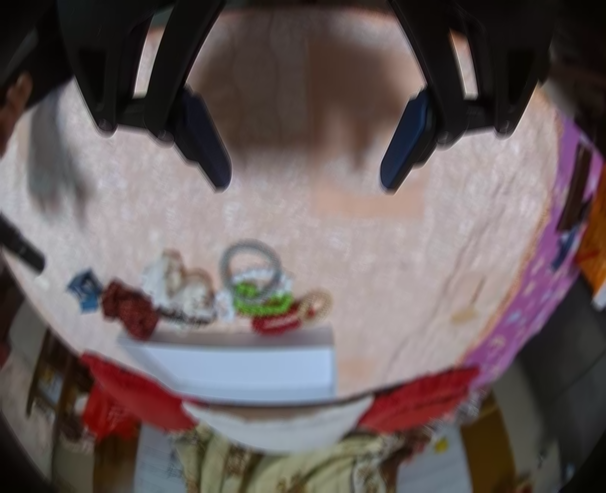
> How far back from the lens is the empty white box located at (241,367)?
33.4 centimeters
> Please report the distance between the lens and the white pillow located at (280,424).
38.8 centimeters
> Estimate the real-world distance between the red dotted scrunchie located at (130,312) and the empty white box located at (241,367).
19.9 centimeters
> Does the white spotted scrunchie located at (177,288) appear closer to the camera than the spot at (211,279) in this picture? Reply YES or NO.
YES
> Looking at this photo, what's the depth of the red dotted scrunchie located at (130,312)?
21.4 centimeters
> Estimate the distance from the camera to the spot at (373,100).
13.6 centimeters
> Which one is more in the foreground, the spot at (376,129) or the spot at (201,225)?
The spot at (376,129)
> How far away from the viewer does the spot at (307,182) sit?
17.1 centimeters
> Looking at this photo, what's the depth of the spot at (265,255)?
20.2 centimeters
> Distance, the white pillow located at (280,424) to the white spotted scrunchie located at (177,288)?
40.2 centimeters
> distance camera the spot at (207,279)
22.3 centimeters
